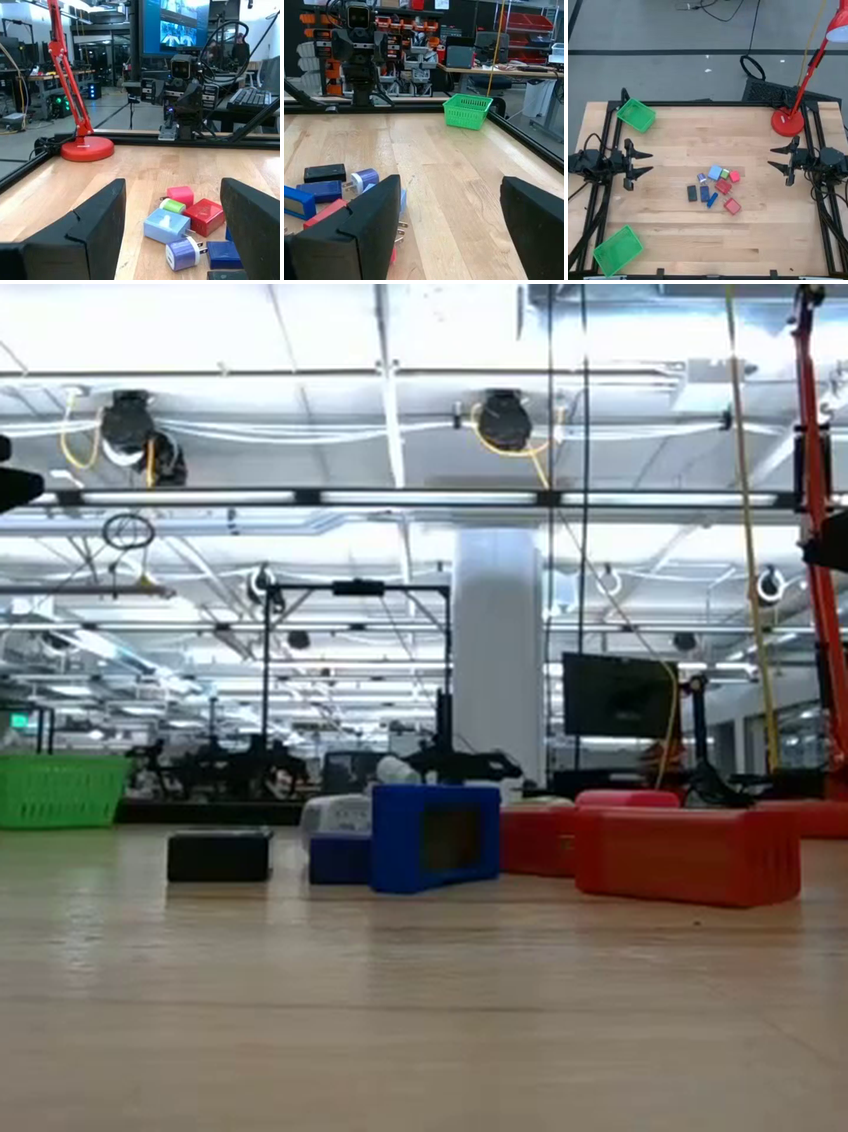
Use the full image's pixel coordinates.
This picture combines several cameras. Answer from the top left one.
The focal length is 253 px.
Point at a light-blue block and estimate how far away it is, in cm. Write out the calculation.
Pixel: (165, 225)
Edge pixels: (144, 220), (186, 232)
Span in pixels = √((186 − 144)² + (232 − 220)²) = 44 px
Actual span ≈ 6.2 cm
Depth = focal length × actual span ÷ span in pixels = 253 × 6.2 ÷ 44 = 35.7 cm
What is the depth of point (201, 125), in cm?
78.0
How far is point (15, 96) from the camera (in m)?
4.369
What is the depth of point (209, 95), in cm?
56.4
